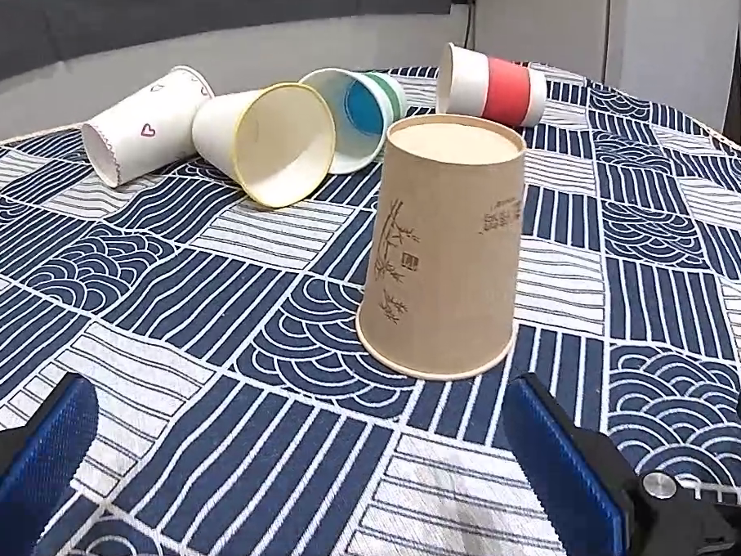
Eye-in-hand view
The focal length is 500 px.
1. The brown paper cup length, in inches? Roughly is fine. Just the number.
4
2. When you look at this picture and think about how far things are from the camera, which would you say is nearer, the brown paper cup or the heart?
brown paper cup
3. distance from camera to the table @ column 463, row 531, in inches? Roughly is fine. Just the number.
5
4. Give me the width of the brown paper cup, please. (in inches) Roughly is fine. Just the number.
2
